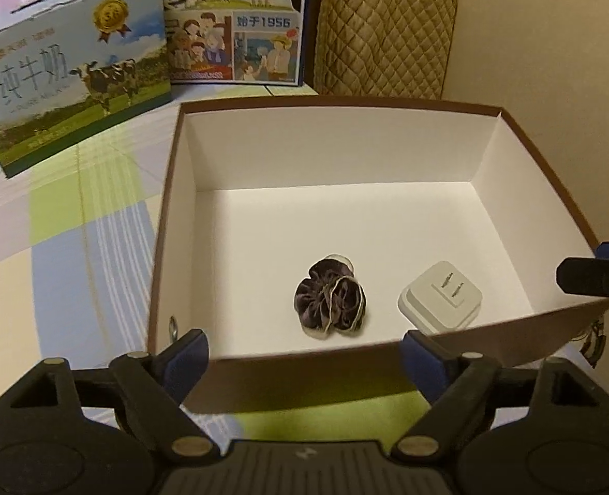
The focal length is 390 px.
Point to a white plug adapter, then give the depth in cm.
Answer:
[440,301], 32.3 cm

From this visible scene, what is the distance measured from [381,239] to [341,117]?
0.132 m

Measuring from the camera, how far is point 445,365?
4.19 inches

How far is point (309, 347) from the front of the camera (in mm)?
322

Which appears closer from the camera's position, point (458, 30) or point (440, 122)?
point (440, 122)

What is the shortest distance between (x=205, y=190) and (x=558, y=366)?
0.390 meters

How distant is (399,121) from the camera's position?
37.8 cm

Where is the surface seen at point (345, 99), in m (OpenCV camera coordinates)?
(0.040, -0.144, 0.355)

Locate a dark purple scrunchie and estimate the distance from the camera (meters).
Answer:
[329,301], 0.317 meters

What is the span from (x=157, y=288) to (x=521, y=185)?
0.361 m

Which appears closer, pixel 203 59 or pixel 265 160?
pixel 265 160

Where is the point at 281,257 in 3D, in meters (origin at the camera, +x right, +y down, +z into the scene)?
(-0.023, 0.009, 0.375)

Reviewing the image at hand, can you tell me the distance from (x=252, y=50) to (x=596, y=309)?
0.539m

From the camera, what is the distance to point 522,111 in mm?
735

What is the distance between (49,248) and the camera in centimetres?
35.7

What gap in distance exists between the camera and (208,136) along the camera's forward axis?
0.361 m

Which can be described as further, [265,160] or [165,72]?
[165,72]

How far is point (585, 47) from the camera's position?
0.530 m

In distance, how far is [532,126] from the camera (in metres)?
0.730
